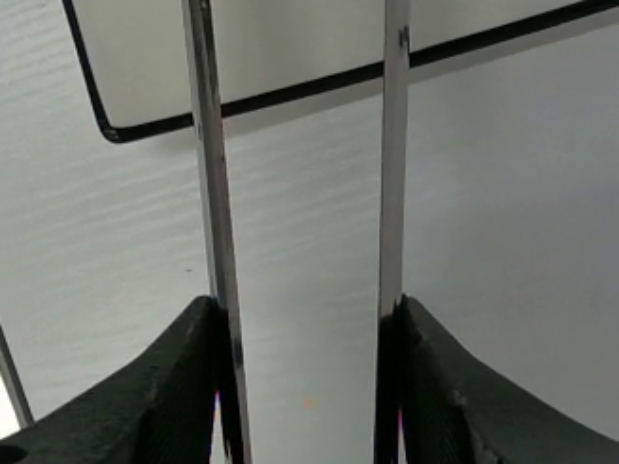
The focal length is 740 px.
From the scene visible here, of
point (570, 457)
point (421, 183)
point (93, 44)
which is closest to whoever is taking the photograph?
point (570, 457)

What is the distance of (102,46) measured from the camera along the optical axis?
18.7 cm

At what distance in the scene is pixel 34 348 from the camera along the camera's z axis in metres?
0.22

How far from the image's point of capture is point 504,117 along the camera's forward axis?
0.665 feet

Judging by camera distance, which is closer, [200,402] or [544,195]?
[200,402]

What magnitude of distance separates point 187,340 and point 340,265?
0.10 m

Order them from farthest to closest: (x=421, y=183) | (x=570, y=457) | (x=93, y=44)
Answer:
1. (x=421, y=183)
2. (x=93, y=44)
3. (x=570, y=457)

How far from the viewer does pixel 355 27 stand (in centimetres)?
18.9

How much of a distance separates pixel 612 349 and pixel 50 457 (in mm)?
177

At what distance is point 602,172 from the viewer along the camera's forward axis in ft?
0.67

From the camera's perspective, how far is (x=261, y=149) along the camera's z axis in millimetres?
209

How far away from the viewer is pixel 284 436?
0.22m

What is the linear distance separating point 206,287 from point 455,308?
72mm

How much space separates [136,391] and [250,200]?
0.12m

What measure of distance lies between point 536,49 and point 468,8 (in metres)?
0.03

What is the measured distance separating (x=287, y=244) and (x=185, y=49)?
61 millimetres

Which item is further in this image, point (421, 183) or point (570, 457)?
point (421, 183)

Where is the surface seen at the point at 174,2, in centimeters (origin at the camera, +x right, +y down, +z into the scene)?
(-3.5, -5.9, 19.0)

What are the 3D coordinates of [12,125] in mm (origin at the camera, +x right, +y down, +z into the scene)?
(-86, -31, 212)

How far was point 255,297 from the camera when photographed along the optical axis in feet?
0.71

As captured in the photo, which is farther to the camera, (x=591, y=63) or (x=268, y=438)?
(x=268, y=438)

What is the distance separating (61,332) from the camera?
0.725ft

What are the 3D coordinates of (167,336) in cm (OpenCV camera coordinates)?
(-2.3, 1.7, 12.2)
